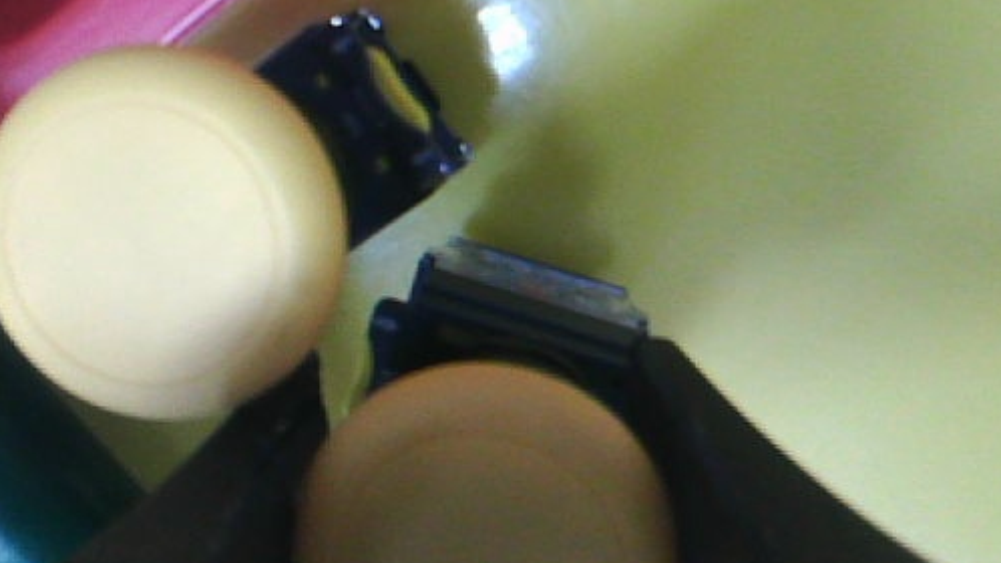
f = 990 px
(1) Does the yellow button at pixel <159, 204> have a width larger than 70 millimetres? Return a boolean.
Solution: False
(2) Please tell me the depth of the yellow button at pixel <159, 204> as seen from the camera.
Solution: 95 millimetres
